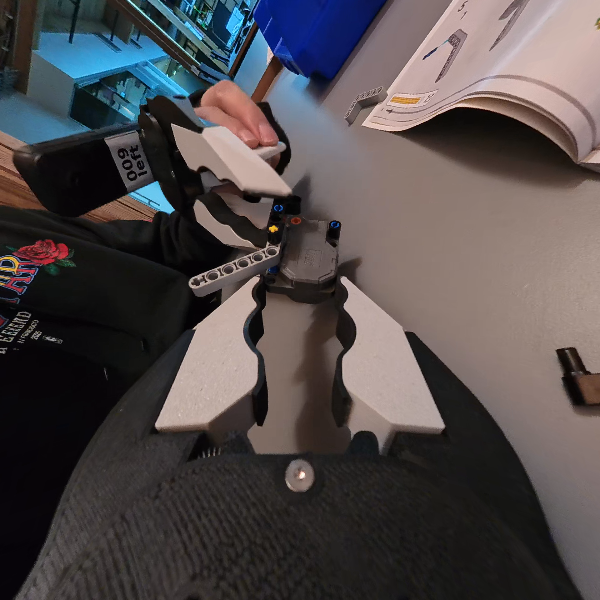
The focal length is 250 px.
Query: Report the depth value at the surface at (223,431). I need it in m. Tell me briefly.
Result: The depth is 0.065 metres.
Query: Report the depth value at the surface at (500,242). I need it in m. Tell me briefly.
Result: The depth is 0.107 metres.
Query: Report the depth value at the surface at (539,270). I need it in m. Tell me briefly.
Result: The depth is 0.094 metres.
